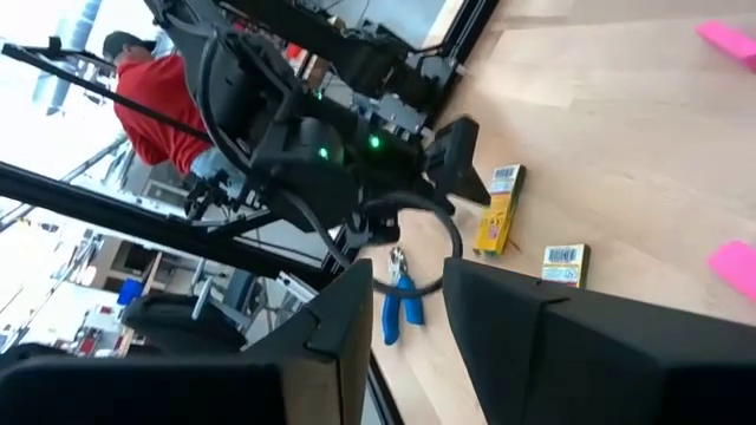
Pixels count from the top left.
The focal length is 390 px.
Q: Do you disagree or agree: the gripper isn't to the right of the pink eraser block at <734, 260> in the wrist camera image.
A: agree
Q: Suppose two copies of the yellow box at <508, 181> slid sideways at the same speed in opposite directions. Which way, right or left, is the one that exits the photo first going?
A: right
